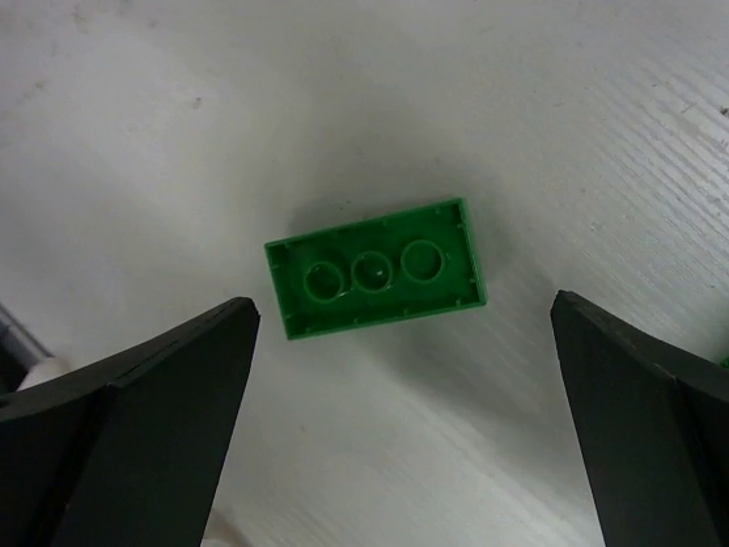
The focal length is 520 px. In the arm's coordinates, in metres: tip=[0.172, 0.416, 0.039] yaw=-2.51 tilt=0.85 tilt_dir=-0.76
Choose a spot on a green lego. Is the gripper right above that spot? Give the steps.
Green lego: at (397, 267)
Where the gripper would land: (406, 304)
Error right in the image ≈ -0.003 m
Error up in the image ≈ 0.011 m
Image right, in the arm's axes = (cos(yaw), sin(yaw)) = (cos(-2.51), sin(-2.51)) = (-0.807, -0.590)
Image up, in the arm's axes = (-sin(yaw), cos(yaw)) = (0.590, -0.807)
Move = error right × image right + error up × image up = -0.003 × (-0.807, -0.590) + 0.011 × (0.590, -0.807) = (0.009, -0.007) m
Goal = tip + move = (0.172, 0.416) + (0.009, -0.007) = (0.181, 0.409) m
Length of the move = √(0.009² + (-0.007)²) = 0.011 m
Lined up (within 0.02 m)? 0.011 < 0.02, so yes
